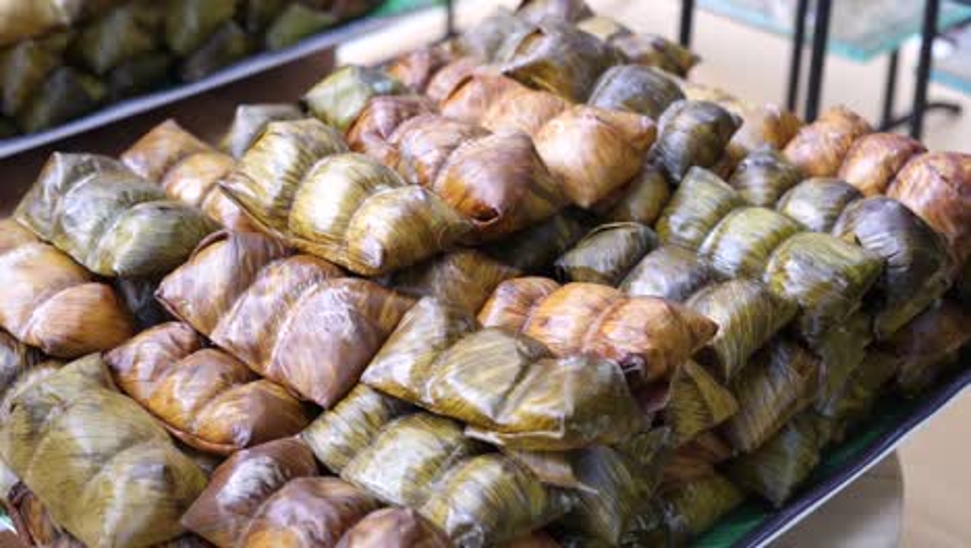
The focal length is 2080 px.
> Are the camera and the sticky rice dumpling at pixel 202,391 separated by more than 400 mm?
Yes.
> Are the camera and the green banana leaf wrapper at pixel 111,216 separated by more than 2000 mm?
No.
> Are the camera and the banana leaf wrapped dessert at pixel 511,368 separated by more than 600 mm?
Yes.
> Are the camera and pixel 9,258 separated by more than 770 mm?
Yes.
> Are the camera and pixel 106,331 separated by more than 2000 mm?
No.
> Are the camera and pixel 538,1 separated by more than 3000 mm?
No.
